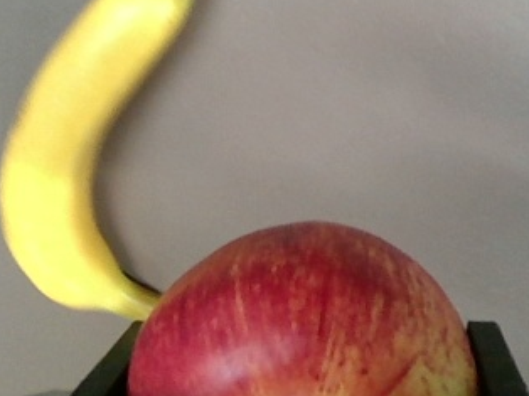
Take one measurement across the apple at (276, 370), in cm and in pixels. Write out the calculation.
Real span: about 6.5 cm
Edge pixels: (130, 370), (474, 370)
Span in the image = 474 - 130 = 344 px
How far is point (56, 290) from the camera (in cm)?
32.3
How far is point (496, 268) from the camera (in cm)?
35.7
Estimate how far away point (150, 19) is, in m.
0.285
